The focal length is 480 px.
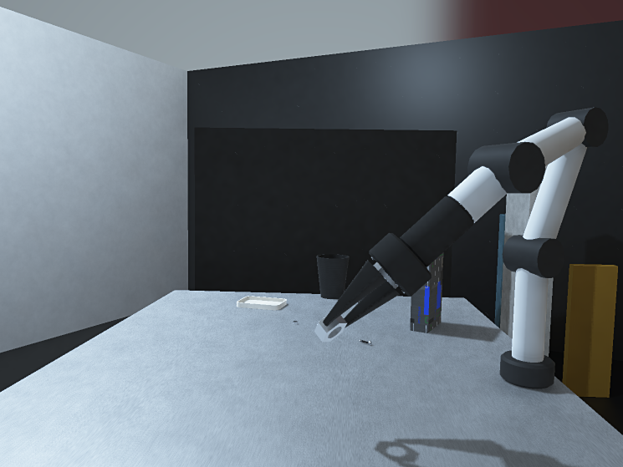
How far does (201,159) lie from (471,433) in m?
1.200

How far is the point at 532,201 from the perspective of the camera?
2.669 meters

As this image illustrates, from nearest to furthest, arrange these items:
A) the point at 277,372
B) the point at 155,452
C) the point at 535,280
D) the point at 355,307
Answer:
the point at 155,452 < the point at 355,307 < the point at 535,280 < the point at 277,372

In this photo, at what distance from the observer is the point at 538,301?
0.692 metres

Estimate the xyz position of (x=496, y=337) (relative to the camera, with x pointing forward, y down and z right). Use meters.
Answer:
(0.940, 0.204, 0.365)

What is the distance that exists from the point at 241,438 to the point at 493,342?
22.06 inches

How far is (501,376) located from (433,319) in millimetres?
268

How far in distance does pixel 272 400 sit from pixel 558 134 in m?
0.519

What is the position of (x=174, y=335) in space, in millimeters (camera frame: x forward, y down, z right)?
(925, 196, -263)

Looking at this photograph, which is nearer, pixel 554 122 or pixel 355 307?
pixel 355 307

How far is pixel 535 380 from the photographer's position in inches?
27.00

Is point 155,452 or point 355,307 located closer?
point 155,452

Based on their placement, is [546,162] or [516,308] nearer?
[546,162]

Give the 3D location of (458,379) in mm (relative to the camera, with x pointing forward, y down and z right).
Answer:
(722, 221, 223)

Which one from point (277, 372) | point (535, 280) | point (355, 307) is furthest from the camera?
point (277, 372)

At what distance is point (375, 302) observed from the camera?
0.582m

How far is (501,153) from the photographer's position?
1.742ft

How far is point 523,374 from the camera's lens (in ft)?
2.266

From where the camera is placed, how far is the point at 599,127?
70.0 centimetres

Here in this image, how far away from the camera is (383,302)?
593 millimetres

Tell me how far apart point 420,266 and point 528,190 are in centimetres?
14.8

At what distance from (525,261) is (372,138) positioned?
0.874m

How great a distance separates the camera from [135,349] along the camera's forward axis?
0.841 m
